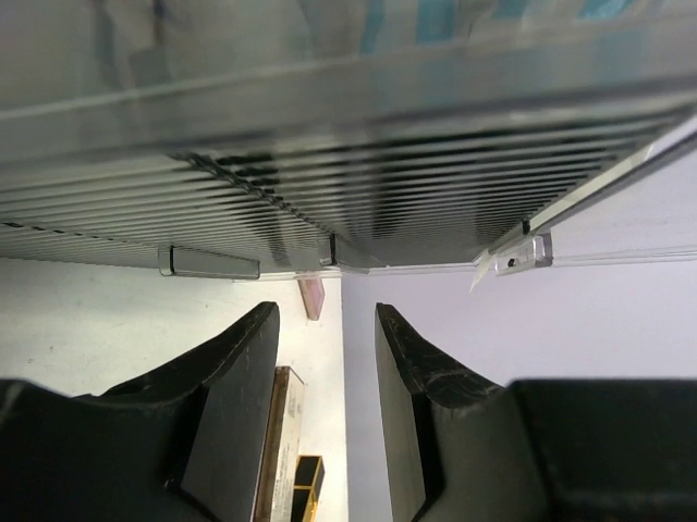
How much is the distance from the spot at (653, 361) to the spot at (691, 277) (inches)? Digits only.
5.3
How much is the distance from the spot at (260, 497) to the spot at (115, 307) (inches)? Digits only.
7.8
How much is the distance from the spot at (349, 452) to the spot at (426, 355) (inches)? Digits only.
25.5
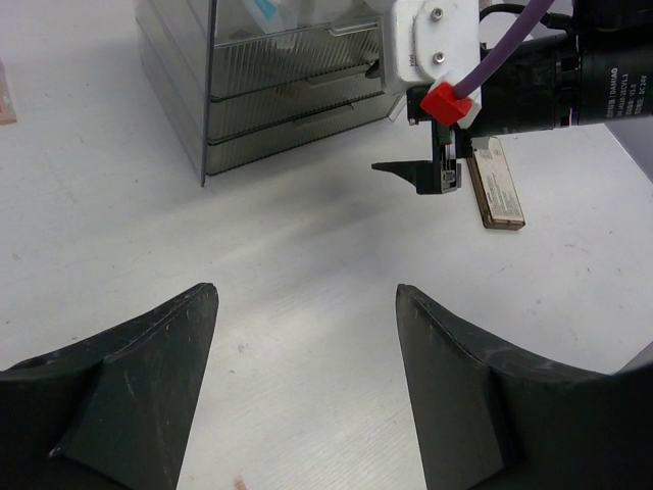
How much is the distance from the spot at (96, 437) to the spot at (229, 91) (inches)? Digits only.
10.2
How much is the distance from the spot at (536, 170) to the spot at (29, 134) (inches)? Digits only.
22.7
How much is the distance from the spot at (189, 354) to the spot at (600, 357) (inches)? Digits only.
18.9
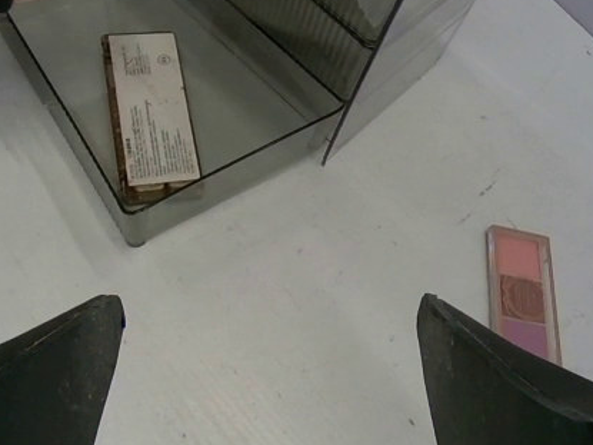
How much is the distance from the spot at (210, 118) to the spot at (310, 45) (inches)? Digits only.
3.6
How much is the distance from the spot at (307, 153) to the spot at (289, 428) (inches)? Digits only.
7.4
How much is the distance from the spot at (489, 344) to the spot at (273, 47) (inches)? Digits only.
12.5
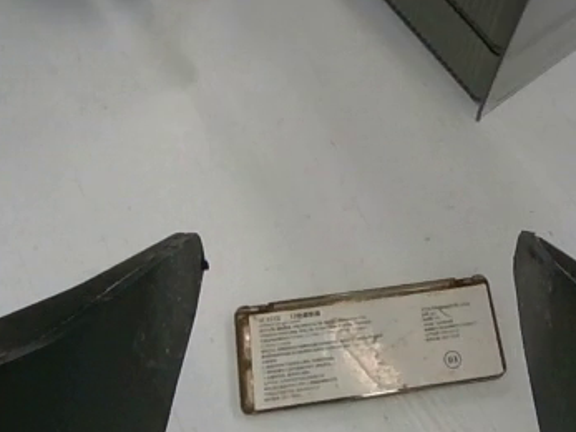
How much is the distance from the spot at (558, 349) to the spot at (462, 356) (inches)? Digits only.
8.4
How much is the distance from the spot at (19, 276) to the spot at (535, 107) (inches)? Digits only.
11.8
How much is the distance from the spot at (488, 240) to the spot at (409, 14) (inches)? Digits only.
5.7
